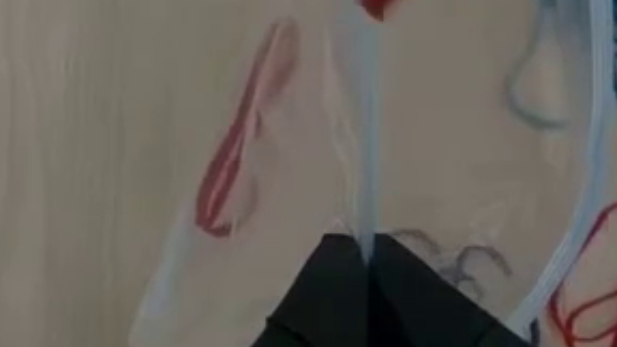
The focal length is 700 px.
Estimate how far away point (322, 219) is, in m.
0.290
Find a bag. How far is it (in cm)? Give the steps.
Pixel: (414, 131)
Edges: (268, 12), (603, 156)
Size in the image = √((603 − 268)² + (156 − 12)²) = 365 px
Real size ≈ 16.9 cm
Distance = focal length × real size / size in the image = 700 × 16.9 / 365 = 32.4 cm
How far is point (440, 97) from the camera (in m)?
0.315
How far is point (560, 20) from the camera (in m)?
0.338
